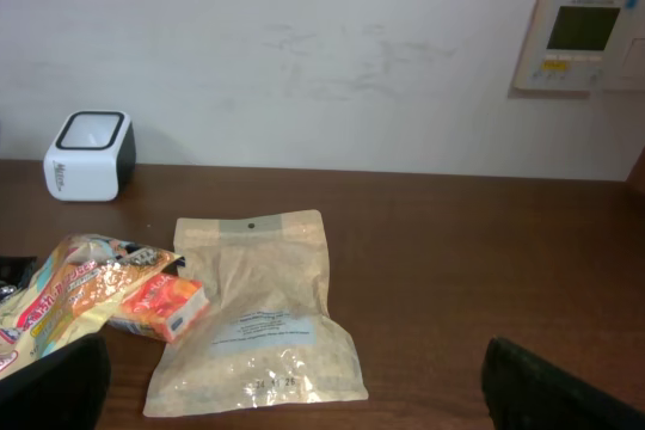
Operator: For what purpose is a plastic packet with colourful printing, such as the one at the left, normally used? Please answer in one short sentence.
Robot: It is normally used to hold and protect a product for sale.
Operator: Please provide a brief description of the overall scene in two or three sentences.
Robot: Several packaged items rest on a dark brown wooden surface against a pale, slightly marked wall. A white device with a dark-bordered top stands near the wall, and a panel with a small screen is mounted on the wall at the upper right. Two dark gripper fingers are visible at the lower edges of the view.
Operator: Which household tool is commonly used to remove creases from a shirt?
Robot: A clothes iron
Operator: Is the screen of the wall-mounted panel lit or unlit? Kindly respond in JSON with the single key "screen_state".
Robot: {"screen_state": "unlit"}
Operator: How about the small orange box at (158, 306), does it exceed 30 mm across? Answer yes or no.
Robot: yes
